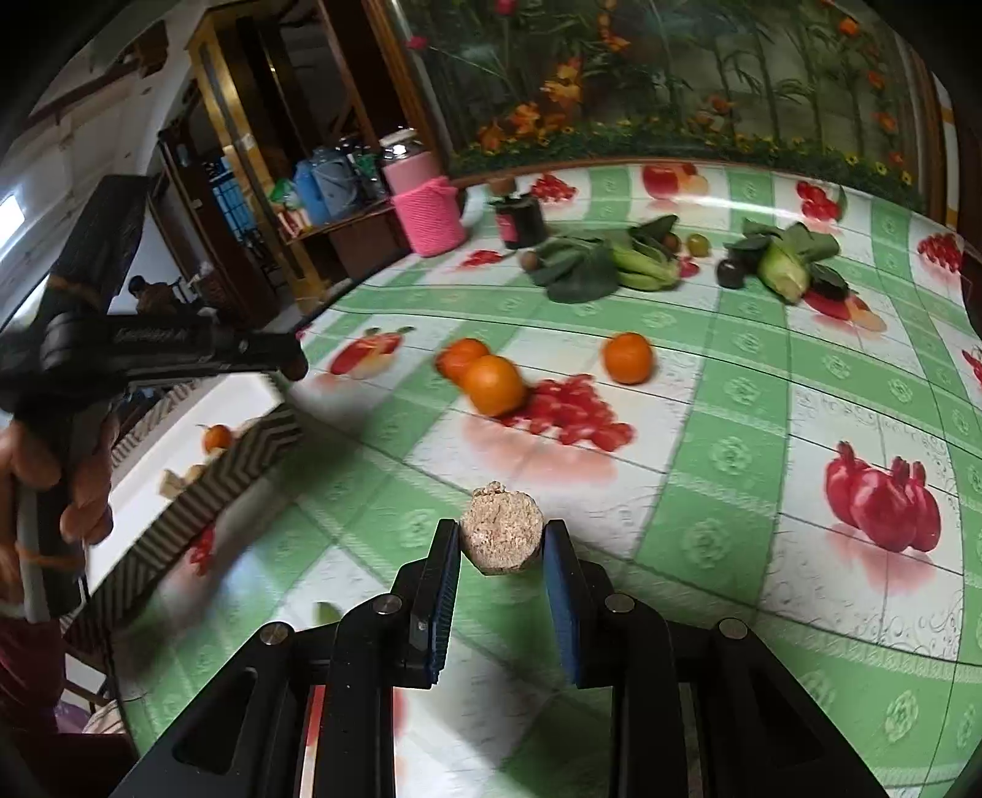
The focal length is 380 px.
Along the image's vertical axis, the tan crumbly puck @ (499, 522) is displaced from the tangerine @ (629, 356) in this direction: down.
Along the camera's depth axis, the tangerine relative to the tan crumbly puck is farther.
